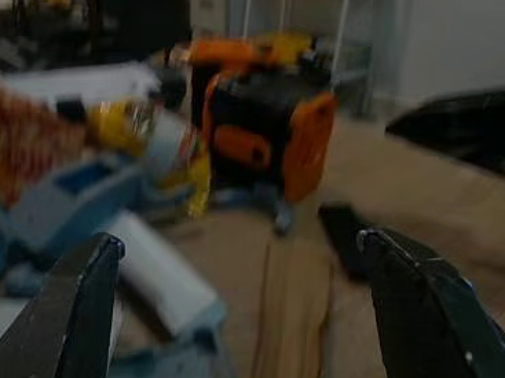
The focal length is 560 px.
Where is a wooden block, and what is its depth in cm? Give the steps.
Pixel: (293, 325)
Edge pixels: (258, 323), (325, 330)
Size in the image = sqrt((325 - 258)**2 + (330 - 323)**2) = 67 px
True size ~ 3.7 cm
Distance from the camera = focal length * true size / size in the image = 560 * 3.7 / 67 = 30.9 cm
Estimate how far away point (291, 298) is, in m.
0.336
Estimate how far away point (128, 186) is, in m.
0.394
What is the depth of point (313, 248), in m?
0.386
